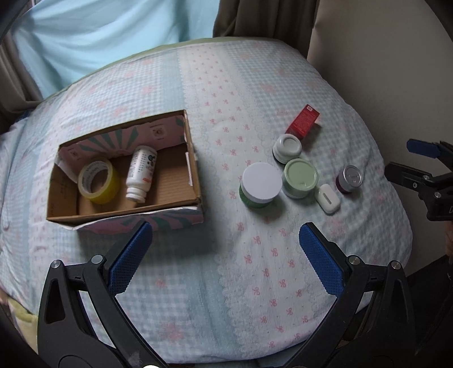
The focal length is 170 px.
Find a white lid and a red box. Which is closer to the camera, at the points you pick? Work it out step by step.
White lid: pixel (262, 180), depth ≈ 28.1 cm
Red box: pixel (299, 128), depth ≈ 34.3 cm
Depths: 28.1 < 34.3
Closer: white lid
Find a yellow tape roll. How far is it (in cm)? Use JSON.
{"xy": [99, 164], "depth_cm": 30.9}
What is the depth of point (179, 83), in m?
0.453
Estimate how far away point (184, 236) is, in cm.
28.4
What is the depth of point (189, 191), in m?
0.319
